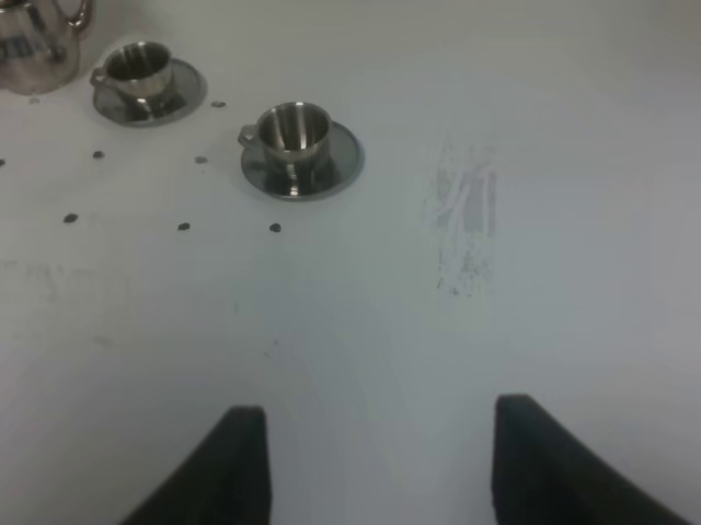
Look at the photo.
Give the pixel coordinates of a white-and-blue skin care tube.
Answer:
White-and-blue skin care tube not visible
